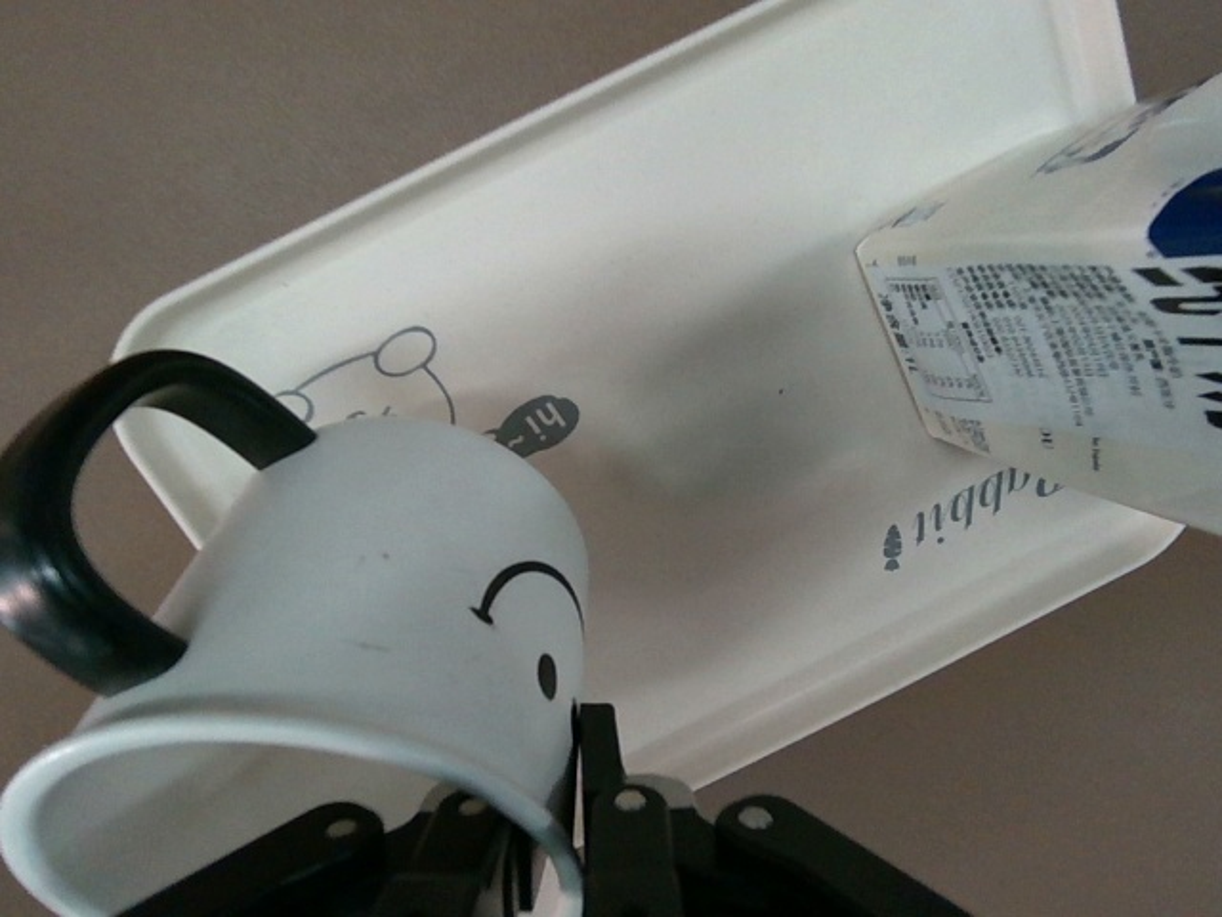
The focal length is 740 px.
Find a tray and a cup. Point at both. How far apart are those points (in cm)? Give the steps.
Tray: pixel (617, 287), depth ≈ 22.3 cm
Cup: pixel (367, 644), depth ≈ 11.1 cm
Offset across the image ≈ 8.9 cm
Depth offset = 22.3 − 11.1 = 11.2 cm
Distance = √(offset across the image² + depth offset²) = √(8.9² + 11.2²) = 14.3 cm
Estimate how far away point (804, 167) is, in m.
0.221
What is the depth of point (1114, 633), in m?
0.285
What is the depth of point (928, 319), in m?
0.210
